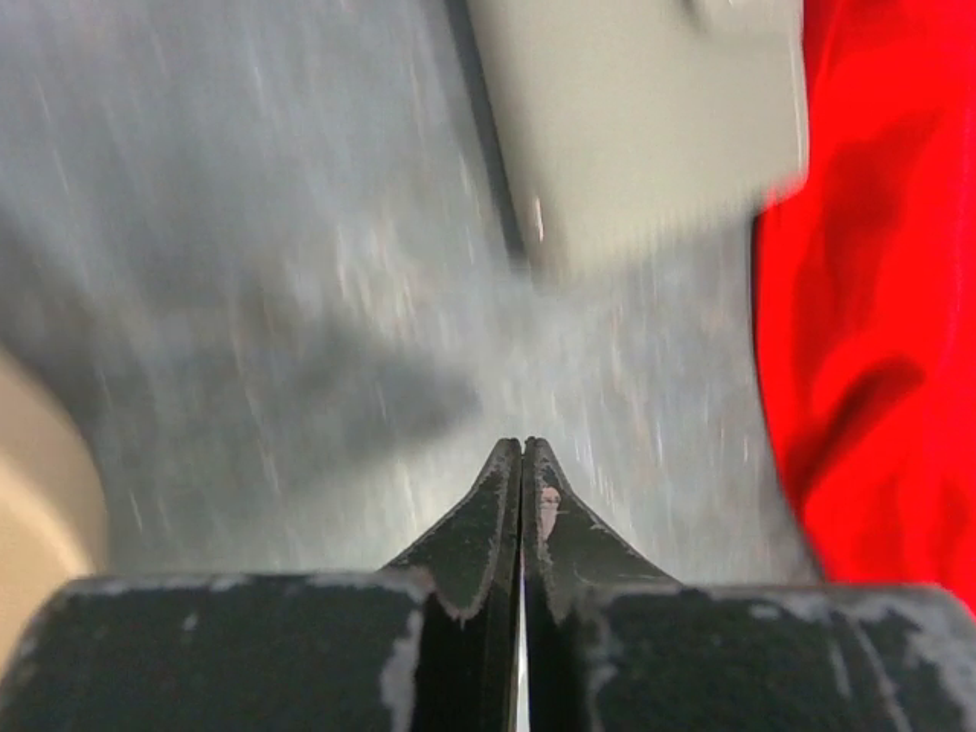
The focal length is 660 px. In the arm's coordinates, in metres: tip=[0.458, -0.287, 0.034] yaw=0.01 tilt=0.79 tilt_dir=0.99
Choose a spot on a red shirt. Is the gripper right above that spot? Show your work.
Red shirt: pixel (966, 410)
Spot straight below the gripper: (486, 427)
Gap right in the image ≈ 0.213 m
Gap up in the image ≈ -0.029 m (as if seen from straight overhead; perspective puts the point's pixel above the landing spot)
Image right, in the arm's axes = (cos(yaw), sin(yaw)) = (cos(0.01), sin(0.01)) = (1.000, 0.010)
Image up, in the arm's axes = (-sin(yaw), cos(yaw)) = (-0.010, 1.000)
Move = gap right · image right + gap up · image up = 0.213 · (1.000, 0.010) + (-0.029) · (-0.010, 1.000) = (0.213, -0.027) m
Target = tip + move = (0.458, -0.287) + (0.213, -0.027) = (0.671, -0.314) m
Length of the move = √(0.213² + (-0.027)²) = 0.215 m
Lined up (within 0.02 m)? 0.215 ≥ 0.02, so no
